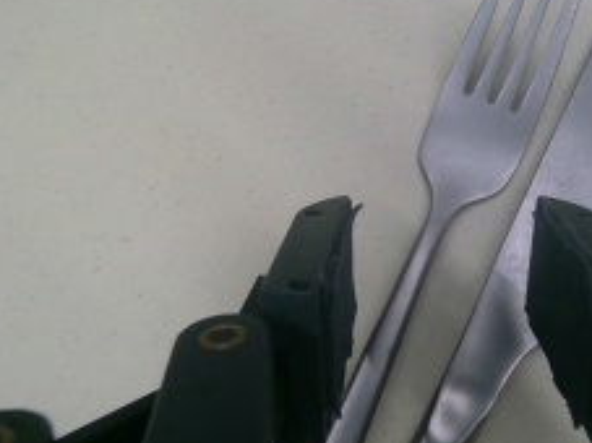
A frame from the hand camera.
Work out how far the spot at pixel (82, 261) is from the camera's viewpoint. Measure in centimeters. Approximately 14 centimeters
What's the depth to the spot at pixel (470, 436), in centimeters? Approximately 11 centimeters
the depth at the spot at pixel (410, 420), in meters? Approximately 0.11 meters
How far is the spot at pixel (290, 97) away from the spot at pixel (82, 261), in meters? Approximately 0.06 meters
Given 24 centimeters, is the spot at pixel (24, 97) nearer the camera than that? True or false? True
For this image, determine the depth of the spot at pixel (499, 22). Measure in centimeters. Approximately 14 centimeters
